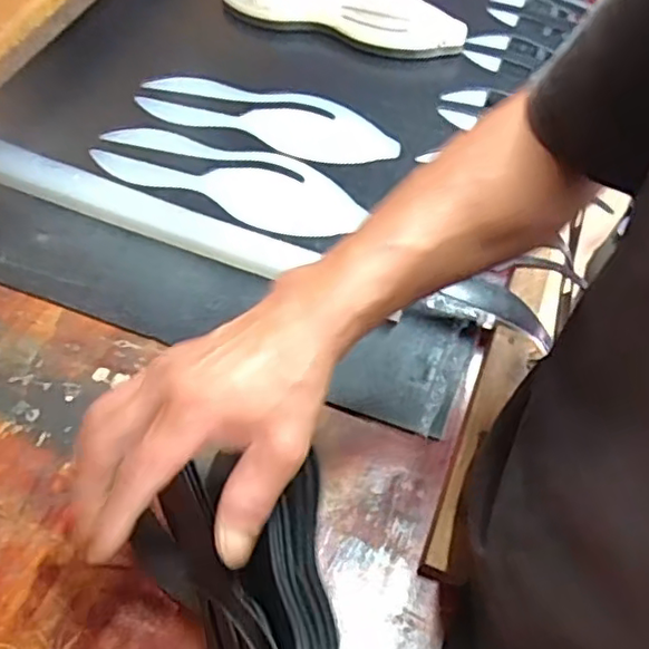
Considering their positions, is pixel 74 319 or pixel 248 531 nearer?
pixel 248 531

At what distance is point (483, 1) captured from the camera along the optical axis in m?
0.86

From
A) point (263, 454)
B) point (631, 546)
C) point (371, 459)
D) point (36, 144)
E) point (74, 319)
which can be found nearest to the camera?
point (631, 546)

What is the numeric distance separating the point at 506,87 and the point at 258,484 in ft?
2.01

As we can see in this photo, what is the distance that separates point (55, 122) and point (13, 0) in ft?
0.44

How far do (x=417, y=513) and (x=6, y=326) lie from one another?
383mm

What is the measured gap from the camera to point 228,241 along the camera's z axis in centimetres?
63.2

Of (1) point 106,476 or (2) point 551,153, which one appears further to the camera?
(2) point 551,153

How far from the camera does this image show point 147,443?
1.093ft

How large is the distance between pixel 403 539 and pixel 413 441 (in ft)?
0.27

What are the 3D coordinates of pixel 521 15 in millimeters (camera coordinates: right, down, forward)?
(250, -393, 868)

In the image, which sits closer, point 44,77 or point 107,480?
point 107,480

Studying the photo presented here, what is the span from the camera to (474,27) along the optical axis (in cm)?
82.1

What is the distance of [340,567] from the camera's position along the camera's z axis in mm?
495

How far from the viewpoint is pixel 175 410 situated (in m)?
0.33

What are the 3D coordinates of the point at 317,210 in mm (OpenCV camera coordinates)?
(-7, -110, 657)

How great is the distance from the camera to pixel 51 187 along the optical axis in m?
0.67

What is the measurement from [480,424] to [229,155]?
36.0 cm

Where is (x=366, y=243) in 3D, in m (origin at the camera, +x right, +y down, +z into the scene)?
(0.024, -0.046, 0.385)

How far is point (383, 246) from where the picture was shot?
381 mm

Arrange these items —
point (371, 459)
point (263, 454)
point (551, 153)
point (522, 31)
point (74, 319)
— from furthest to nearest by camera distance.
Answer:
point (522, 31), point (74, 319), point (371, 459), point (551, 153), point (263, 454)

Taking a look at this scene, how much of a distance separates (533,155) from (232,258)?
1.057 ft

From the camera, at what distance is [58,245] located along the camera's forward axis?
63.7cm
